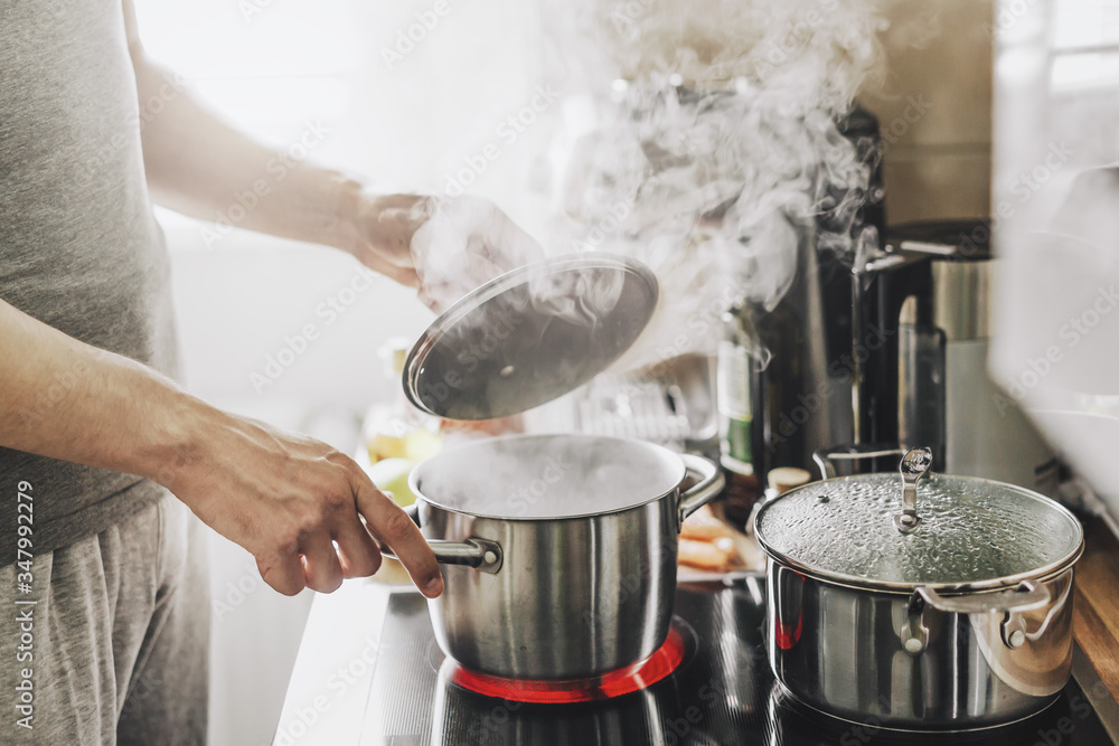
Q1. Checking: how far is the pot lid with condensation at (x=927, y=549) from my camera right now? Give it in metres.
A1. 0.896 metres

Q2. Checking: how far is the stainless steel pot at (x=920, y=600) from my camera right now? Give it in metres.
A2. 0.846 metres

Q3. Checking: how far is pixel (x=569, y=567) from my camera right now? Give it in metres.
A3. 0.944 metres

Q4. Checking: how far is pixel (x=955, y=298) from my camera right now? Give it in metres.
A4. 1.189 metres

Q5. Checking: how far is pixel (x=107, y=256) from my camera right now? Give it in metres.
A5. 1.139 metres

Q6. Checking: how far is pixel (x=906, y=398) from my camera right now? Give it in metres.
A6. 1.237 metres

